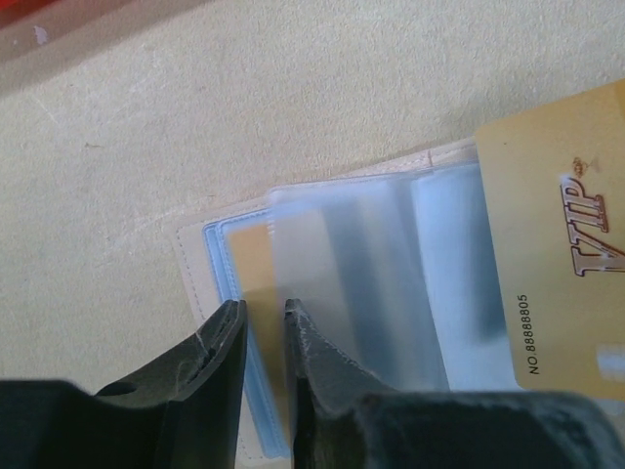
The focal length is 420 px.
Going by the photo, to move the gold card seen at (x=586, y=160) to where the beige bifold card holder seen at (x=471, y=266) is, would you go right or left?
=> left
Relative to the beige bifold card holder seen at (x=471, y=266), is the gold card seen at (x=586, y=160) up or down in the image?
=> up
